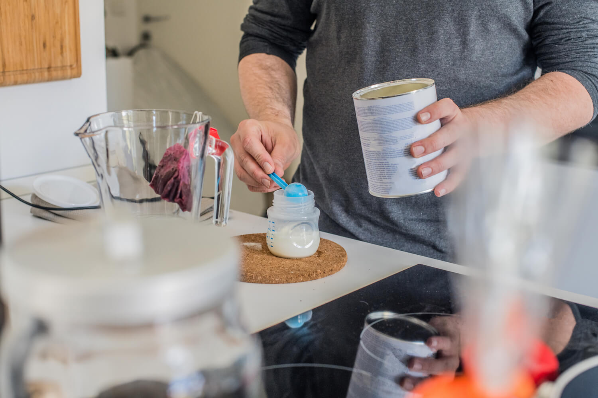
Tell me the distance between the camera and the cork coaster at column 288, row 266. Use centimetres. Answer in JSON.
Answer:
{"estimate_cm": 120.9}
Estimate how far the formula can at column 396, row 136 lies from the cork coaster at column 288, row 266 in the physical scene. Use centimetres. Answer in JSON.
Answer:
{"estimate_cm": 25.1}
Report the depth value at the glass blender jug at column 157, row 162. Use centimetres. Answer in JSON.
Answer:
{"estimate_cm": 104.5}
